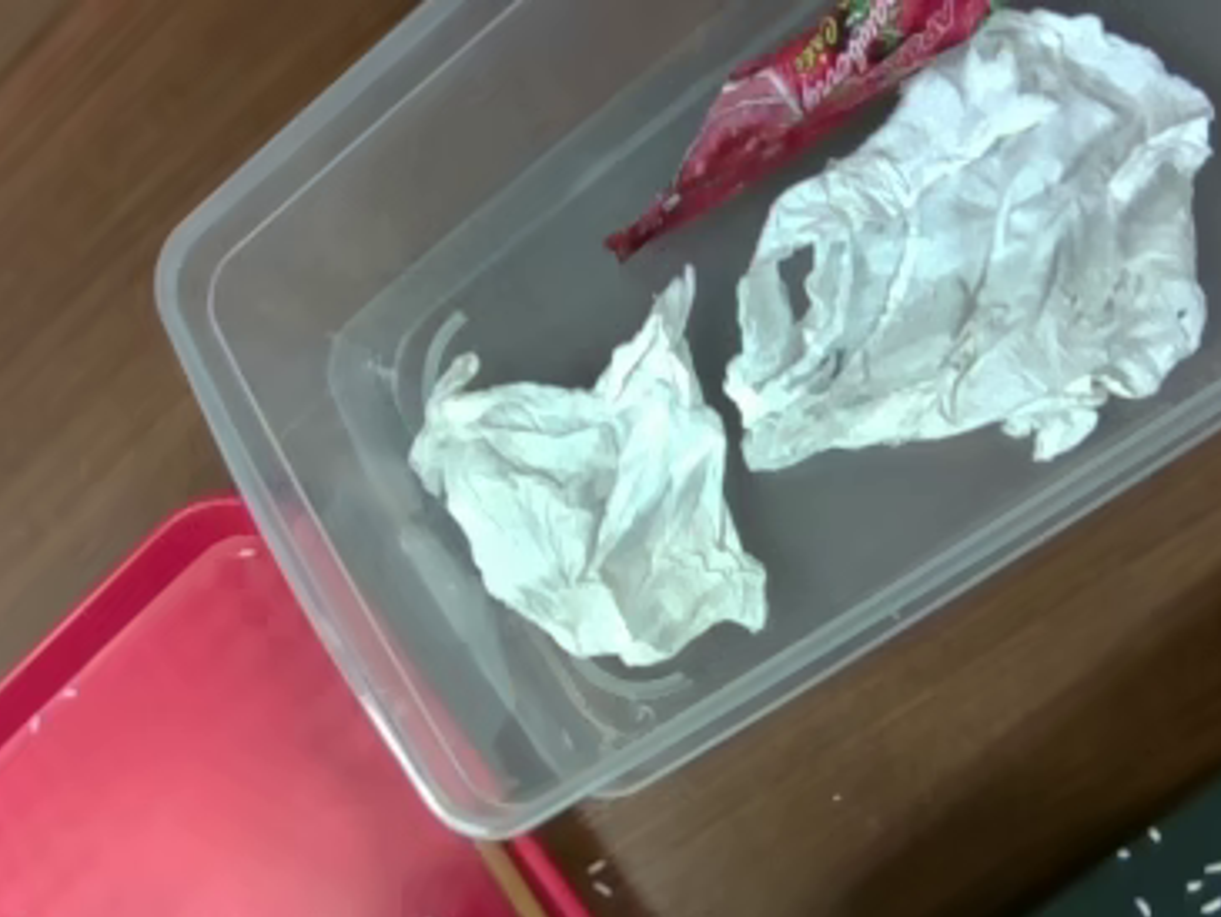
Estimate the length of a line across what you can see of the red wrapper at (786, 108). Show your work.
True size: about 3.0 cm
Edge pixels: (755, 62), (810, 142)
Size in pixels = sqrt((810 - 755)^2 + (142 - 62)^2) = 97 px
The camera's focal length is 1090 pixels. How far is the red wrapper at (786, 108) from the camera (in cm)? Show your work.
Distance = focal length * true size / size in pixels = 1090 * 3.0 / 97 = 33.7 cm
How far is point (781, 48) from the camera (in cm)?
33.5
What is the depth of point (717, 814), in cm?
34.3
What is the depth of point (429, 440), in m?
0.35
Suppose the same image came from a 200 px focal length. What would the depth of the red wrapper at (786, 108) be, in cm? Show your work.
Distance = focal length * true size / size in pixels = 200 * 3.0 / 97 = 6.2 cm
